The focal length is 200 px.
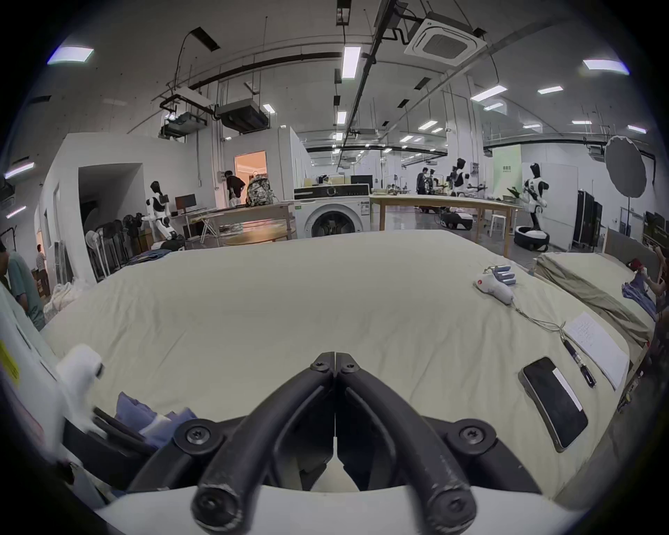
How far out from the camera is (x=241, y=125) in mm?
4379

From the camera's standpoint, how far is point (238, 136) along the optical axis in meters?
5.183

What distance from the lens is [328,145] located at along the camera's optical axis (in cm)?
763.2

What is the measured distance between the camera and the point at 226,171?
17.630ft

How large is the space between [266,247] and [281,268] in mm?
348

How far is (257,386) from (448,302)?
412 millimetres

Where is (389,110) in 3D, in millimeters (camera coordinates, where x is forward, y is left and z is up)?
(7008, -2522, 7205)

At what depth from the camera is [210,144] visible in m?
4.550

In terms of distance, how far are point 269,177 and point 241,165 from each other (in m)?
1.330

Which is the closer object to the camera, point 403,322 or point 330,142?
point 403,322

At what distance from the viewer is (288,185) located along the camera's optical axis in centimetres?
593.9

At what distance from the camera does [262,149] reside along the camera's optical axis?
542.1cm

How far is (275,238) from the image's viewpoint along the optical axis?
5.612 ft

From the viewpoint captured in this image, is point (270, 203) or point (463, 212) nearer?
point (270, 203)

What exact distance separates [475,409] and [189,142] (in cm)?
762.2

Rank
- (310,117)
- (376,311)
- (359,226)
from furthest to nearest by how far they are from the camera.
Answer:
(310,117)
(359,226)
(376,311)

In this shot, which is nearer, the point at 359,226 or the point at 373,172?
the point at 359,226

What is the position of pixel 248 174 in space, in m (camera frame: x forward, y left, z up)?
(6.055, 2.995, 3.257)

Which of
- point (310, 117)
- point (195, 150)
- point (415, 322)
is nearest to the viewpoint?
point (415, 322)

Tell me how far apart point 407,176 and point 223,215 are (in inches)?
307.16

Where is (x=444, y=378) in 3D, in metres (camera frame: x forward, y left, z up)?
(0.225, -0.157, -0.158)

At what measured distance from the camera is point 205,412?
0.615 ft

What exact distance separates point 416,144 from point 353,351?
9.348 metres
